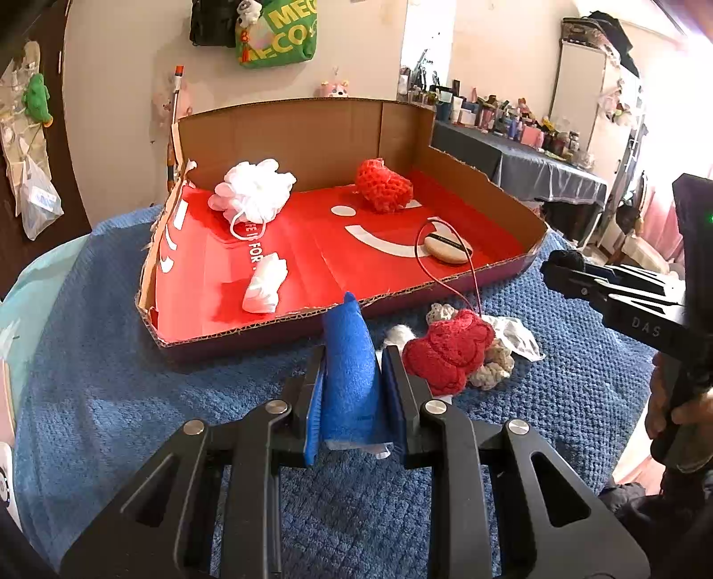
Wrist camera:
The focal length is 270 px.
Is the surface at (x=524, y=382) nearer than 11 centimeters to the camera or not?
Nope

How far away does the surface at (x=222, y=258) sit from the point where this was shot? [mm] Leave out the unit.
248

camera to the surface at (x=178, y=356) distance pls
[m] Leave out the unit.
0.149

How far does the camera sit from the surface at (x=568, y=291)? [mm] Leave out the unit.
155

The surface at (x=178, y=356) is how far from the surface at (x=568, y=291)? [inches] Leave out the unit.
10.7

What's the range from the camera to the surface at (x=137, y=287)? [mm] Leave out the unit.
214

